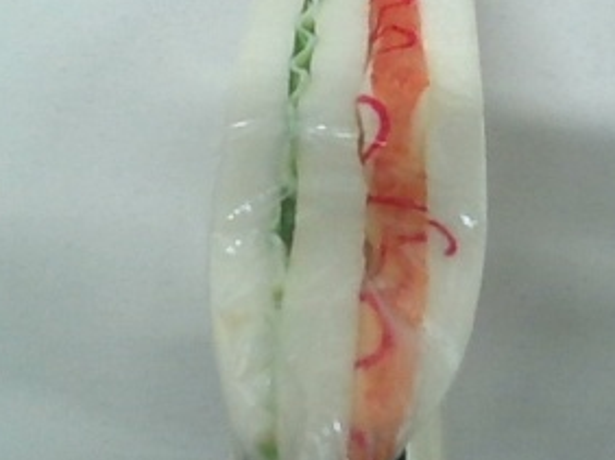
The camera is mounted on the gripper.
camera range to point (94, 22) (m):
0.256
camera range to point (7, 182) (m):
0.274
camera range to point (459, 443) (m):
0.283
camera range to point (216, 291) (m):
0.146
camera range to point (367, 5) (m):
0.179
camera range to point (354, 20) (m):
0.176
